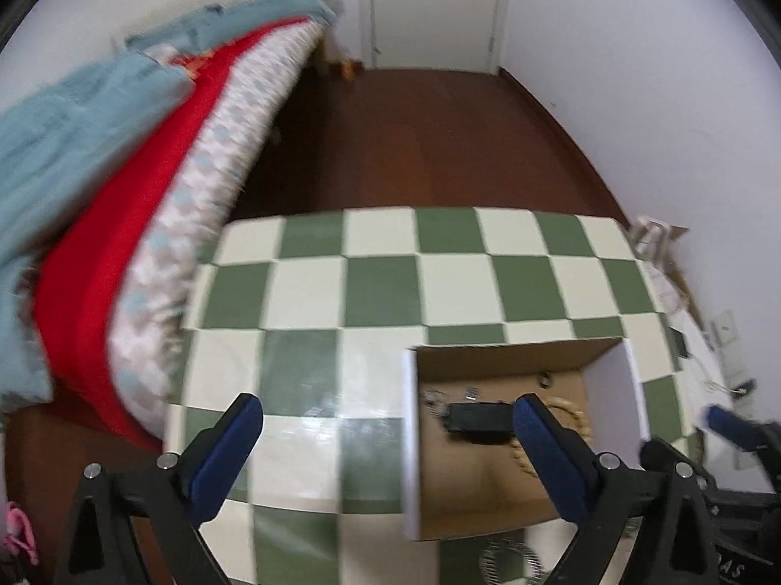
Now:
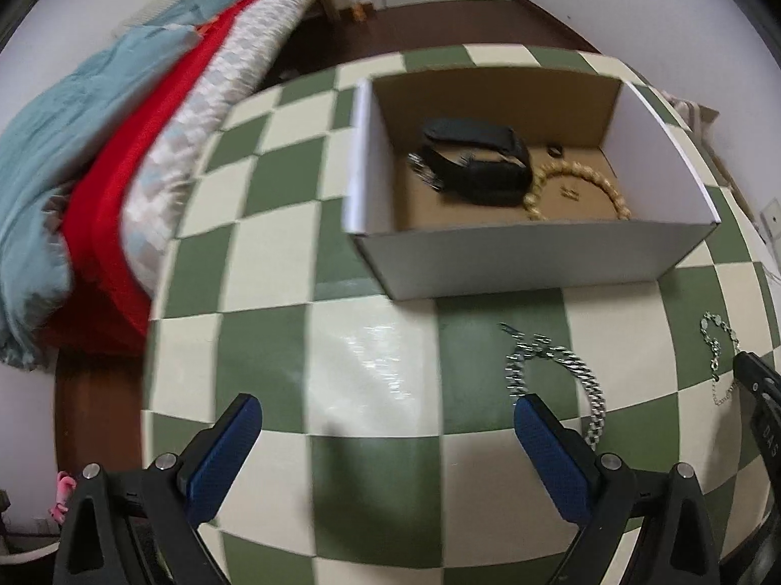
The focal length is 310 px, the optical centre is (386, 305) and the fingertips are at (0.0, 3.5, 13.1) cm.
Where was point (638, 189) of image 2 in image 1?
[599, 419]
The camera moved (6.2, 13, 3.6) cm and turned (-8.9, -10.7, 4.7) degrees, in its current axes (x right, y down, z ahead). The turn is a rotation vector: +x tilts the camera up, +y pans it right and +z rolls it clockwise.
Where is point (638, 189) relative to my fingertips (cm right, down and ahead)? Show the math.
Same point in image 1: (599, 419)
Lens distortion: too large to triangulate
Estimated depth ≈ 14.1 cm
Right of the camera ≈ 16.5 cm
Down from the camera ≈ -7.6 cm
Offset = (right, down, depth) - fingertips = (16.5, -7.6, 14.1) - (0.0, 3.5, 13.1) = (16.5, -11.1, 1.0) cm
If I closed now, would that point be between the fingertips? no
